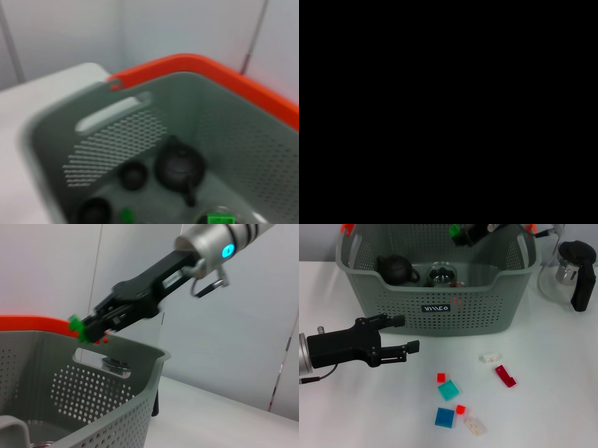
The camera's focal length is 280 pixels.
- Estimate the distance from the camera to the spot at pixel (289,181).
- Roughly 348 mm
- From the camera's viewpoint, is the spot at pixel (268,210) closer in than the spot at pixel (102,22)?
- Yes
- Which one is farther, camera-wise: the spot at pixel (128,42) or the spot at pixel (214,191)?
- The spot at pixel (128,42)
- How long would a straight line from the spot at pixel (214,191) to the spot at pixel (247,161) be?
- Roughly 87 mm
